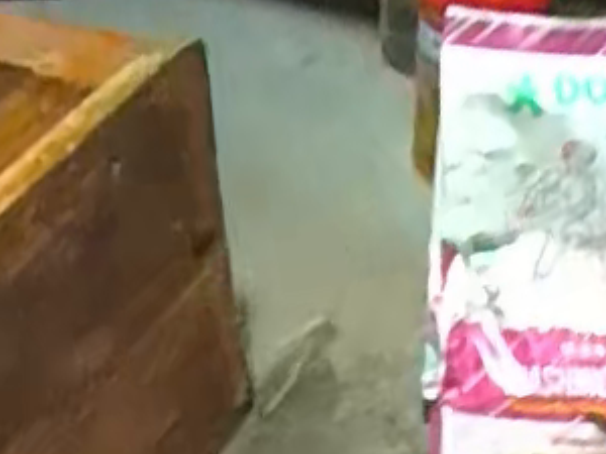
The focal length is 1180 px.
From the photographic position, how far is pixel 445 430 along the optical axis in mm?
564

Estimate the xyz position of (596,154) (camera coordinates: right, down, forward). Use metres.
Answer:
(0.130, -0.032, 0.522)

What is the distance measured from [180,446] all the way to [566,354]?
0.614ft

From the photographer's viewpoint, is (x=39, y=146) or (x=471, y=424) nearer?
(x=39, y=146)

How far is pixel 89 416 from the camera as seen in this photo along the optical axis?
485 mm

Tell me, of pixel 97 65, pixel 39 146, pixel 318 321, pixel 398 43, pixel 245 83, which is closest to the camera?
pixel 39 146

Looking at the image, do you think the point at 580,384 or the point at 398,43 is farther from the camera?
the point at 398,43

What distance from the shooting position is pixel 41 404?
17.73 inches

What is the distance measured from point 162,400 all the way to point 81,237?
130 millimetres

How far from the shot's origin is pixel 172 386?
53.4 cm

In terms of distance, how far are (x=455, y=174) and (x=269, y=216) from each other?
0.804 ft

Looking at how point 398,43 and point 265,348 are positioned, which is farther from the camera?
point 398,43

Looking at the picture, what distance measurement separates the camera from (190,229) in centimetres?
50.9

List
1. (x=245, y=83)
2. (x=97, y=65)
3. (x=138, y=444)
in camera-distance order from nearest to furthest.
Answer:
(x=97, y=65)
(x=138, y=444)
(x=245, y=83)

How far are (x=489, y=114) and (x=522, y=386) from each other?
0.439 feet

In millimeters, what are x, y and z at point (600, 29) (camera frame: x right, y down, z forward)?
(128, -85, 509)

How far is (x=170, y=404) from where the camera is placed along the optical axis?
539mm

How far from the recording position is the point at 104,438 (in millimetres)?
500

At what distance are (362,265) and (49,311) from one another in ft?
0.90

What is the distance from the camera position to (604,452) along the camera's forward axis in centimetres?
56.3

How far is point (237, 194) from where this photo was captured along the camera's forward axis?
2.447 ft

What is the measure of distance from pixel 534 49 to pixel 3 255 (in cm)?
25.1

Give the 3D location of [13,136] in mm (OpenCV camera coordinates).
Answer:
(-106, -33, 434)
